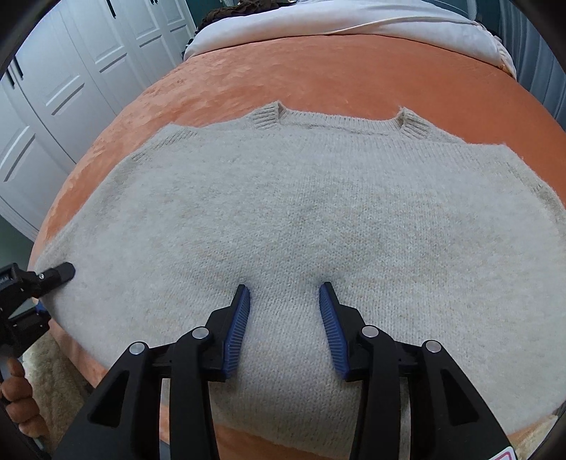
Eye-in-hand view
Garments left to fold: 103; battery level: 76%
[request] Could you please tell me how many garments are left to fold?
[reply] 103 garments
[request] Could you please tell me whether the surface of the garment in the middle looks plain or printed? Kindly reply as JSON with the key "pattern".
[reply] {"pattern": "plain"}
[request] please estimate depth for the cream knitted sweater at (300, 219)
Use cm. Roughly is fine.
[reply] The camera is separated from the cream knitted sweater at (300, 219) by 13 cm.
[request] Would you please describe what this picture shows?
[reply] A pale knitted garment is spread out on an orange cover, with black gripper fingers reaching over it from below and white panelled doors in the background.
